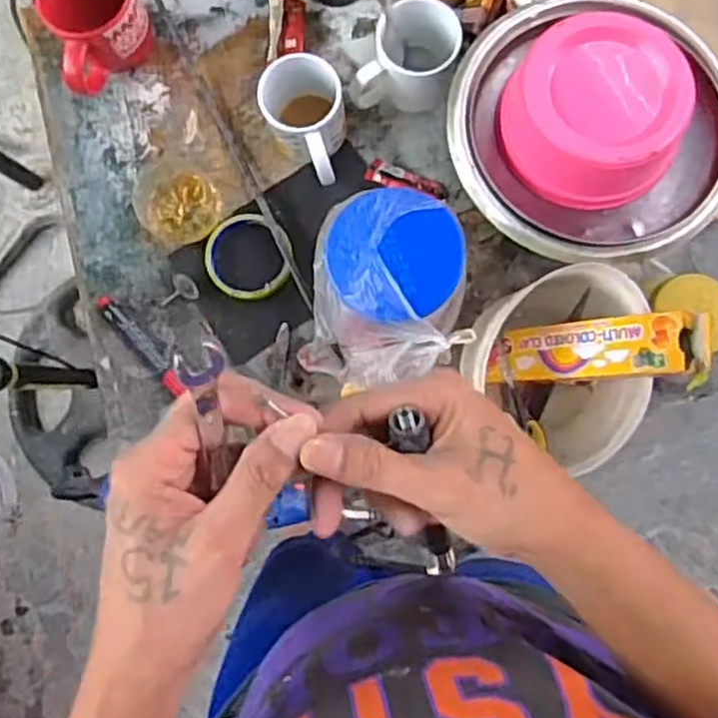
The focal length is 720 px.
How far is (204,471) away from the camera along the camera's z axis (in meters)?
0.349

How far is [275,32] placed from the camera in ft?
2.394

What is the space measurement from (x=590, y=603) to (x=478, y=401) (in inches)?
4.40

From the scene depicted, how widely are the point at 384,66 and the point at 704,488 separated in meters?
1.136

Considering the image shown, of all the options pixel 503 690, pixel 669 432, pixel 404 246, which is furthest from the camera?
pixel 669 432

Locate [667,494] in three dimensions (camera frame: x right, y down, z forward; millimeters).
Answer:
(595, 246, 1447)

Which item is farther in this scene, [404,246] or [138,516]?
[404,246]

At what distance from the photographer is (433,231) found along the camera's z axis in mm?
613

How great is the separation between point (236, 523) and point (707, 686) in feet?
0.764

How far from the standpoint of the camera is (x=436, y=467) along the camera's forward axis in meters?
0.334

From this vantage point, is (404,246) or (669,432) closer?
(404,246)

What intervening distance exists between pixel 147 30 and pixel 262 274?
30.0cm

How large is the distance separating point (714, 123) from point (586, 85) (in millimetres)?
139

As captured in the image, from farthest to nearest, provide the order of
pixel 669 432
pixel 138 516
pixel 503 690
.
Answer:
pixel 669 432, pixel 503 690, pixel 138 516

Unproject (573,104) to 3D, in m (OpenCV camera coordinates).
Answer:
(0.178, -0.213, 0.570)

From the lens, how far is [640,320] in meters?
0.574

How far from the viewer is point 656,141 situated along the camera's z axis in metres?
0.555

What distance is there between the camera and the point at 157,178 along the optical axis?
750 millimetres

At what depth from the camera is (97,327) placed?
750mm

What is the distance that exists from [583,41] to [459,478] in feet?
1.359

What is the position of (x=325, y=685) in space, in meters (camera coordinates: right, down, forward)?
(-0.016, 0.154, 0.382)

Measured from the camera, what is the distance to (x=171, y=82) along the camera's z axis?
2.490ft
